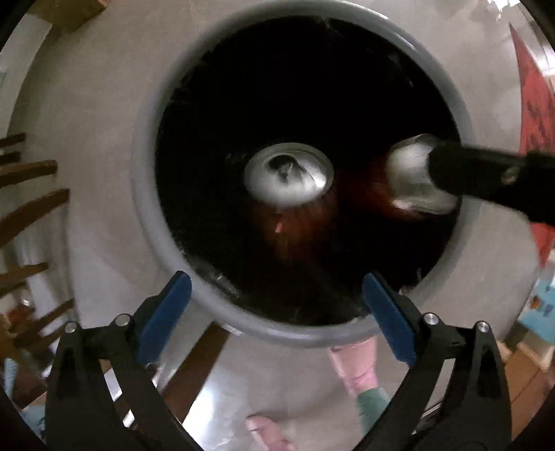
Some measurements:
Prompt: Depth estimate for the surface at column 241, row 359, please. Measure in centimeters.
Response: About 46.7 cm.

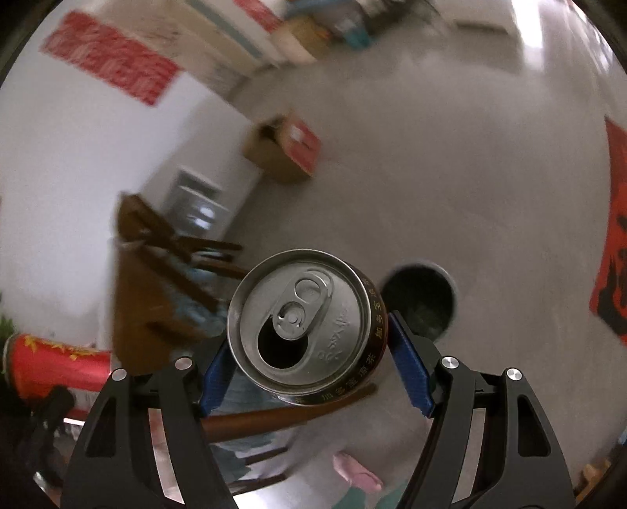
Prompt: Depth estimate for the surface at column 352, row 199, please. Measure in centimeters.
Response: About 94.2 cm.

